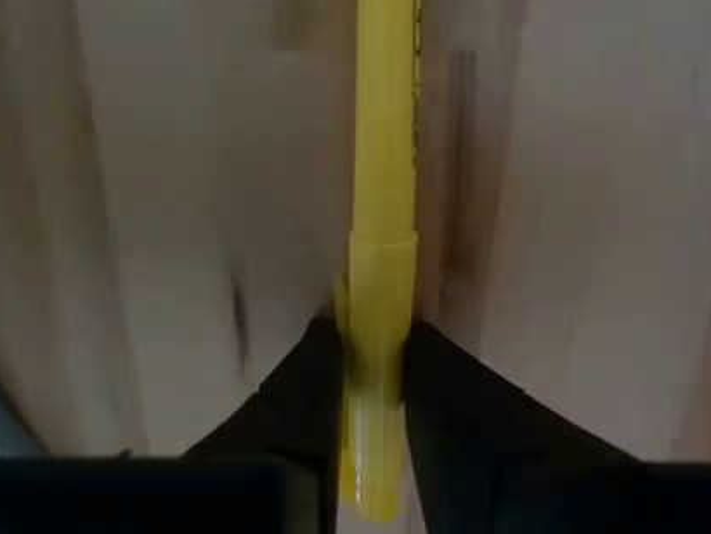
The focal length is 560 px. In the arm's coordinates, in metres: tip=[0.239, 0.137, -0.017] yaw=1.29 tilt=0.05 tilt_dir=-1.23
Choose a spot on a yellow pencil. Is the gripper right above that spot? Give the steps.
Yellow pencil: at (382, 200)
Going straight down, the gripper lands at: (383, 354)
Offset right in the picture ~ -0.001 m
Offset up in the picture ~ 0.034 m
Picture right, in the arm's axes = (cos(yaw), sin(yaw)) = (cos(1.29), sin(1.29)) = (0.277, 0.961)
Picture up, in the arm's axes = (-sin(yaw), cos(yaw)) = (-0.961, 0.277)
Move = offset right * picture right + offset up * picture up = -0.001 * (0.277, 0.961) + 0.034 * (-0.961, 0.277) = (-0.033, 0.008) m
Target = tip + move = (0.239, 0.137) + (-0.033, 0.008) = (0.206, 0.145) m
Distance to move = sqrt((-0.033)**2 + 0.008**2) = 0.034 m
Lined up (within 0.02 m)? 0.034 >= 0.02, so no
